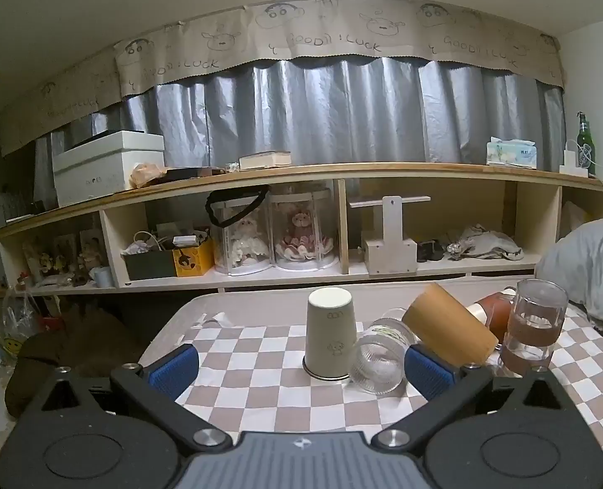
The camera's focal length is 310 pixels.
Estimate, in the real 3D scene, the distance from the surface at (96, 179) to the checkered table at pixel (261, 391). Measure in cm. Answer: I'd say 79cm.
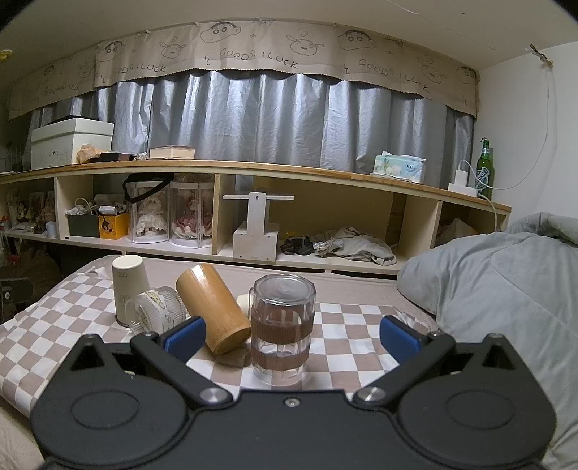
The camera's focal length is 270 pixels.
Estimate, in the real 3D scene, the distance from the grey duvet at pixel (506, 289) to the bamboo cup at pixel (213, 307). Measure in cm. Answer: I'd say 54cm.
